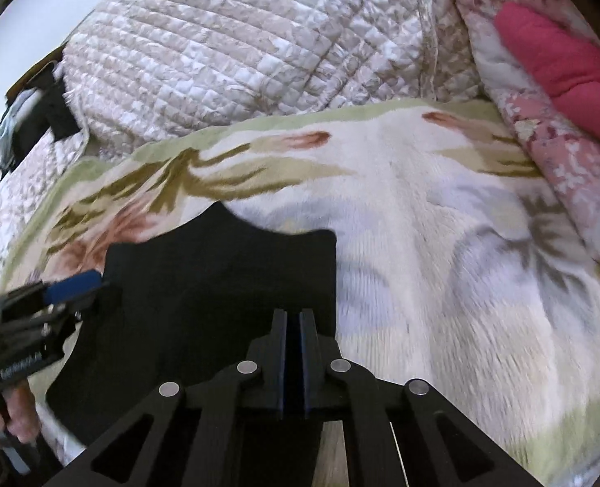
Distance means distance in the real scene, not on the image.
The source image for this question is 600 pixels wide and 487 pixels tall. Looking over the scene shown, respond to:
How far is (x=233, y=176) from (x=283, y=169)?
6.2 centimetres

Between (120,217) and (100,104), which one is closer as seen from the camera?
(120,217)

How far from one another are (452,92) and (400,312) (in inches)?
16.30

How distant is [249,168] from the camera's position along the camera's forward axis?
0.860 feet

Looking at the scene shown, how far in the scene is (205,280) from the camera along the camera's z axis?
15.4 cm

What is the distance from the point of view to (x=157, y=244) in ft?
0.628

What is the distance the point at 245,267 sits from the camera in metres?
0.156

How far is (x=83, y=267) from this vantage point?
228 millimetres

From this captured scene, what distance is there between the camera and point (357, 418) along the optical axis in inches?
1.99

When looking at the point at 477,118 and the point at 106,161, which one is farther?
the point at 106,161

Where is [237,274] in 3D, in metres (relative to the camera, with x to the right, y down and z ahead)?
(-0.039, 0.020, 0.154)

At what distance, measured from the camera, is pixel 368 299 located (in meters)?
0.144

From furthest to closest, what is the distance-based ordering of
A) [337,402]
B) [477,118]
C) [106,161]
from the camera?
[106,161] → [477,118] → [337,402]

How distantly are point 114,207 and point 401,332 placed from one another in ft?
1.385

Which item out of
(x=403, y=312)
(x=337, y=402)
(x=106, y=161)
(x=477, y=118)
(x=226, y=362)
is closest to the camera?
(x=337, y=402)

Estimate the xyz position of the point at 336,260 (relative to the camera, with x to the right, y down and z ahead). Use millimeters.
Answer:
(23, 10, 156)

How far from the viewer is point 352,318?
0.137m

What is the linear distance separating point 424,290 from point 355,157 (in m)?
0.159

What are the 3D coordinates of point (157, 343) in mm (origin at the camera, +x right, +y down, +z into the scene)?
(-89, 62, 130)

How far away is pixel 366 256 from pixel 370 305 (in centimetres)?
3.7

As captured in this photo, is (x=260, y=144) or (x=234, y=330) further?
(x=260, y=144)

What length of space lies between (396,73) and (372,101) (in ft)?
0.218

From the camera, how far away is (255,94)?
0.364m
